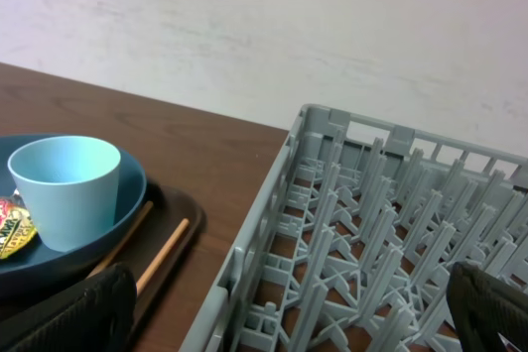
**Which edge of the image, left or right, is the gripper closer to than the light blue cup located at (64, 168) is?**
right

**If pixel rows were numbered from the bottom of the photo upward, which of the light blue cup located at (64, 168) or the yellow snack wrapper located at (2, 228) would sit on a higher-numbered row?**
the light blue cup

**If someone looks at a mirrored copy of this photo, which side, left or right, should they search for the light blue cup located at (64, 168)?**
right

**In photo terms, if a rope tied to the yellow snack wrapper located at (2, 228) is pulled rightwards, does the yellow snack wrapper located at (2, 228) move toward the centre or away from the centre?**
toward the centre

